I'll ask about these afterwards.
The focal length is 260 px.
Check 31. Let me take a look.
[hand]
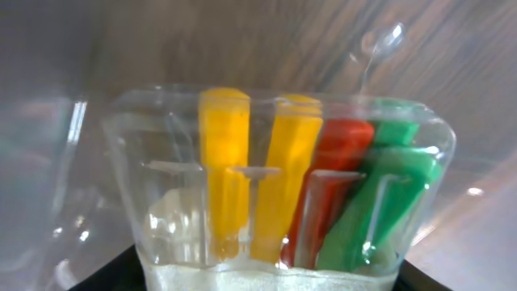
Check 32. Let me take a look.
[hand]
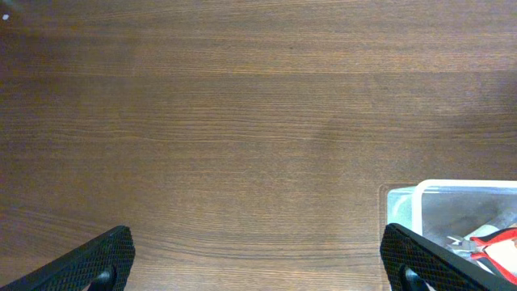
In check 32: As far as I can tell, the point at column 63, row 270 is 0.063 metres from the camera.
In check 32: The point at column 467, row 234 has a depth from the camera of 0.345 metres.
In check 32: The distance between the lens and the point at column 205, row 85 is 0.406 metres.
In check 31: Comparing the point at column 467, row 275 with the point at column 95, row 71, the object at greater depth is the point at column 467, row 275.
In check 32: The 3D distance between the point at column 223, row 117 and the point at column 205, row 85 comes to 0.060 metres.
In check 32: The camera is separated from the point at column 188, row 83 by 0.409 metres.
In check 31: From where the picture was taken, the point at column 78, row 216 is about 0.130 metres away.
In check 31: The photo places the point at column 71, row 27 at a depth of 0.087 metres.
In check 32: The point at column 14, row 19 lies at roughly 0.451 metres from the camera.
